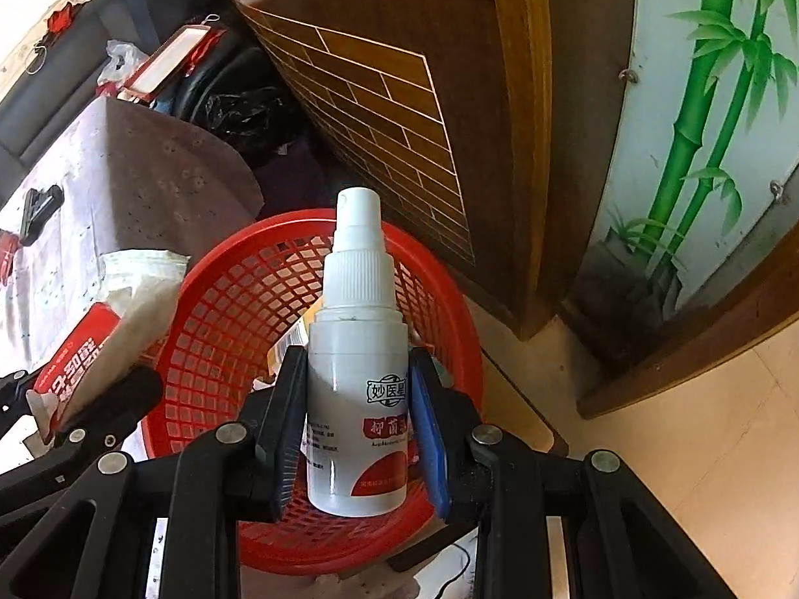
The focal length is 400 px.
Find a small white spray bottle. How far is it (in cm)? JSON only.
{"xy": [355, 440], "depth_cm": 9.5}
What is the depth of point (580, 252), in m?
0.594
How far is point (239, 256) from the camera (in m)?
0.250
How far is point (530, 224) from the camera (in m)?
0.430
